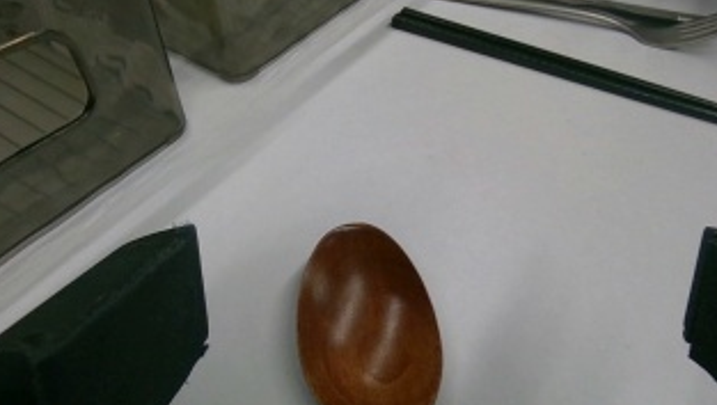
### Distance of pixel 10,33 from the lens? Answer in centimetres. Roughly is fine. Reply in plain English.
Somewhere near 14 cm.

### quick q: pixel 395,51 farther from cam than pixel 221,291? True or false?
True

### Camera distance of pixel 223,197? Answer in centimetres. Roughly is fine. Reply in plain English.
About 20 cm from the camera.

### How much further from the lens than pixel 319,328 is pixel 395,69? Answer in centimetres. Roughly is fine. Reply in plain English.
Estimated 10 cm.

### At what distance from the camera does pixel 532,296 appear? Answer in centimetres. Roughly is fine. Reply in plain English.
17 cm.

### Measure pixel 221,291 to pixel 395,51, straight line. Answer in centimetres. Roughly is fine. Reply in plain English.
roughly 16 cm

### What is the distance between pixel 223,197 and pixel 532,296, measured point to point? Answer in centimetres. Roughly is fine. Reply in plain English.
About 12 cm, straight-line.

